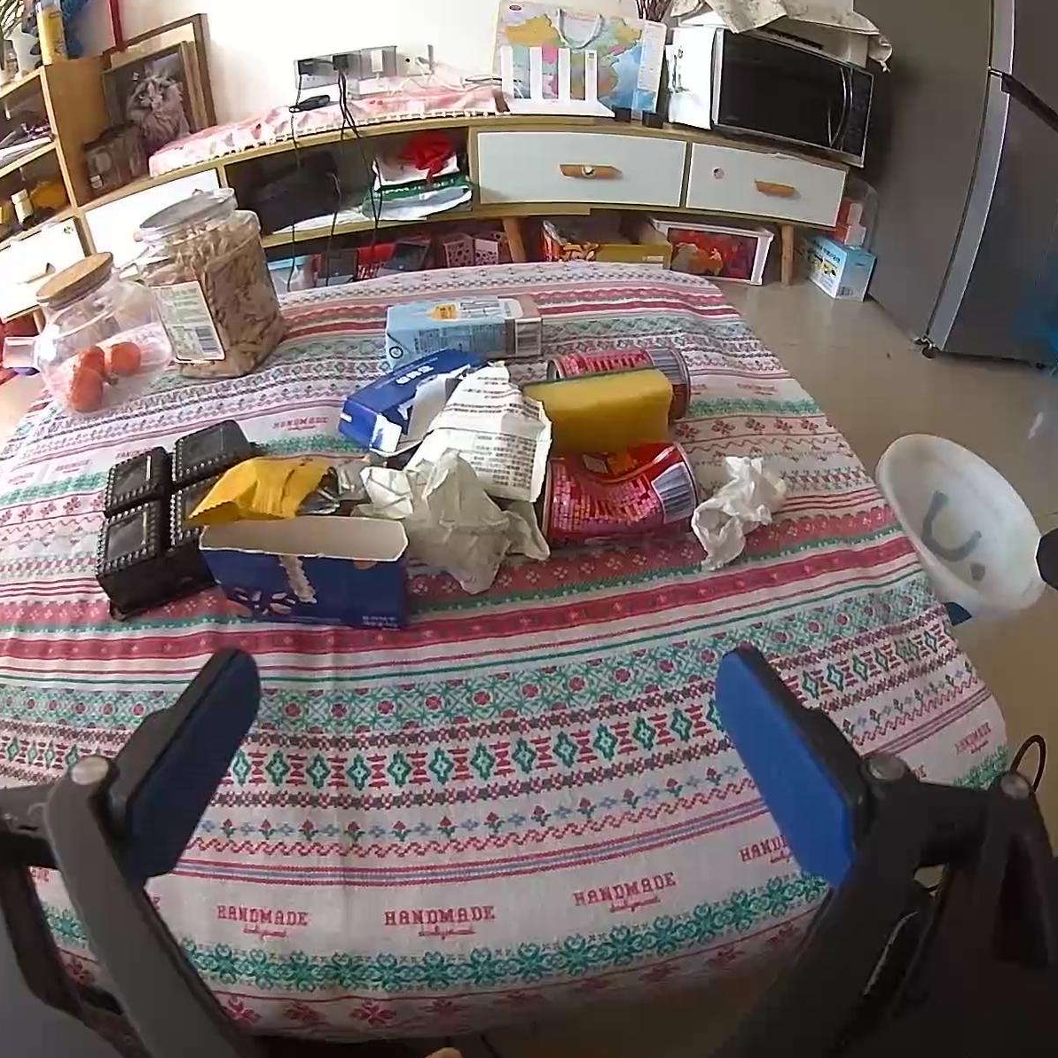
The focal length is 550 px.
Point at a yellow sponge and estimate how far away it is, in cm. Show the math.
Location: (615, 411)
Opposite edges: (596, 376), (606, 452)
Size in pixels = sqrt((606 - 596)^2 + (452 - 376)^2) = 77 px
Physical size: about 4.3 cm
Distance = focal length * physical size / size in pixels = 550 * 4.3 / 77 = 30.7 cm
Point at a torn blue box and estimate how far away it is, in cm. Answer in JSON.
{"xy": [324, 570], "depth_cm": 22.8}
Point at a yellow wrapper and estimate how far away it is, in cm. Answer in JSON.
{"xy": [265, 487], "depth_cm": 23.0}
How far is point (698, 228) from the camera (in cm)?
118.0
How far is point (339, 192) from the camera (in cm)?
108.9
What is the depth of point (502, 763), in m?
0.213
